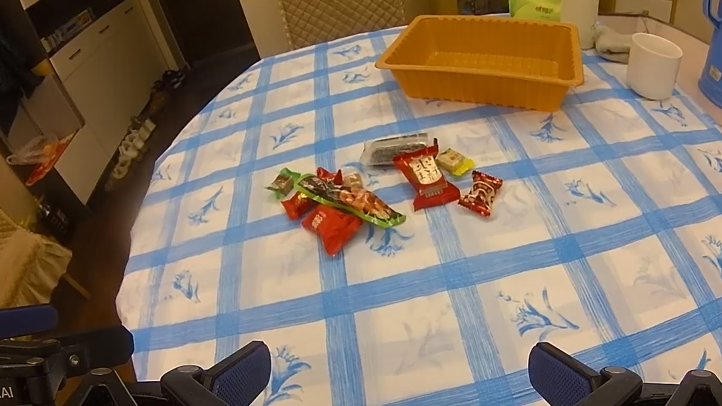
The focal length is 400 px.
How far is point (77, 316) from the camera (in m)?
1.355
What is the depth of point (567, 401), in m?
0.101
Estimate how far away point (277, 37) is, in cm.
140.2
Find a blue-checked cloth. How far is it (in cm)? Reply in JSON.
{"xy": [611, 250], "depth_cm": 34.4}
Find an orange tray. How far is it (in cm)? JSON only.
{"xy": [478, 59], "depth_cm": 59.5}
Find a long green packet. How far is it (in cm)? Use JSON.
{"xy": [361, 203], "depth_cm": 38.7}
